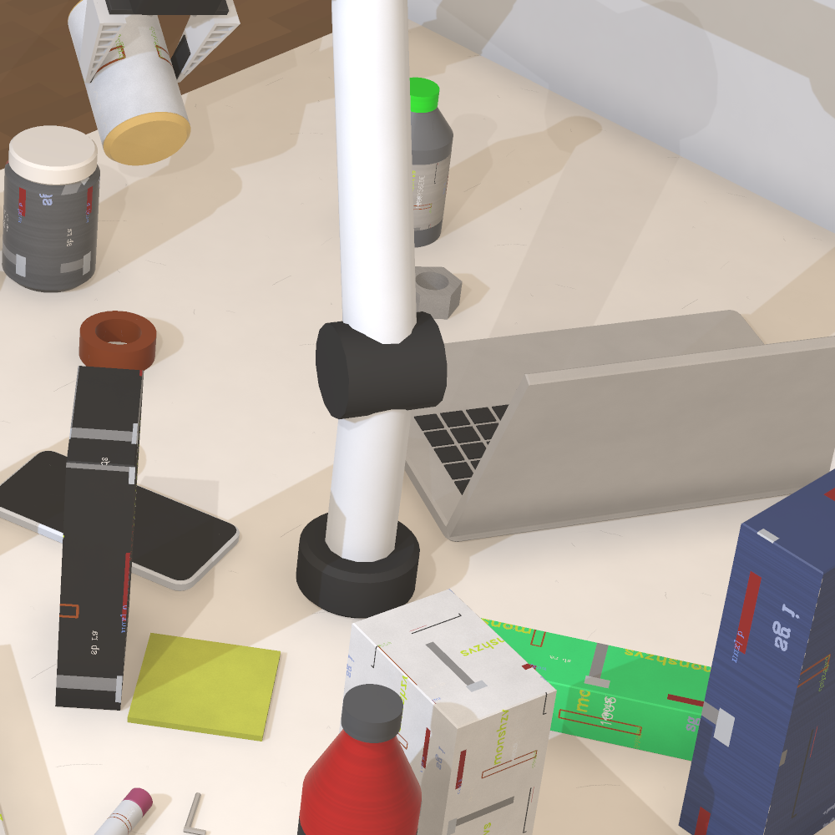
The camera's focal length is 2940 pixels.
Prompt: what is distance of the bottle at column 363, row 773 to the camera
Measure in metres. Number only.
Response: 1.46

Prompt: Is the hex key at column 191, row 816 or is pixel column 454, row 6 the farther one from the camera?
Response: pixel column 454, row 6

Prompt: Please determine how far apart the bottle at column 363, row 773 and pixel column 156, row 679 are. Measure in metres. Number only.
Response: 0.31

Prompt: At what distance from the camera does the tile at column 204, row 687 appear (metres)? Number only.
Response: 1.75

Prompt: which is deeper pixel column 698, row 791 or pixel column 687, row 265
Response: pixel column 687, row 265

